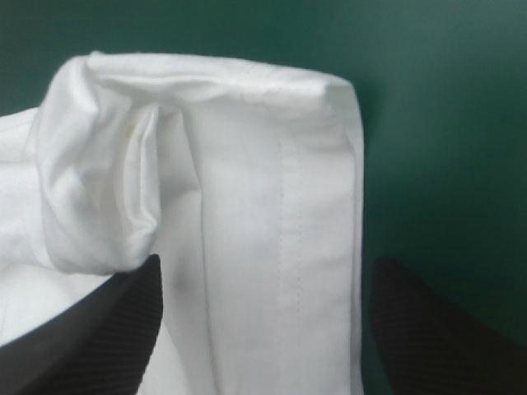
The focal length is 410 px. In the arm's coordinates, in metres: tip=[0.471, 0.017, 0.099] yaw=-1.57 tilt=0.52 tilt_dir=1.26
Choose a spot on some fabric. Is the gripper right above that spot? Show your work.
Fabric: at (218, 164)
Going straight down, the gripper lands at: (286, 268)
Gap right in the picture ≈ -0.026 m
Gap up in the picture ≈ 0.032 m
Picture right, in the arm's axes = (cos(yaw), sin(yaw)) = (cos(-1.57), sin(-1.57)) = (0.001, -1.000)
Picture up, in the arm's axes = (-sin(yaw), cos(yaw)) = (1.000, 0.001)
Move = gap right × picture right + gap up × picture up = -0.026 × (0.001, -1.000) + 0.032 × (1.000, 0.001) = (0.032, 0.026) m
Goal = tip + move = (0.471, 0.017) + (0.032, 0.026) = (0.503, 0.043) m
Length of the move = √(0.032² + 0.026²) = 0.041 m
Lined up (within 0.02 m)? 0.041 ≥ 0.02, so no
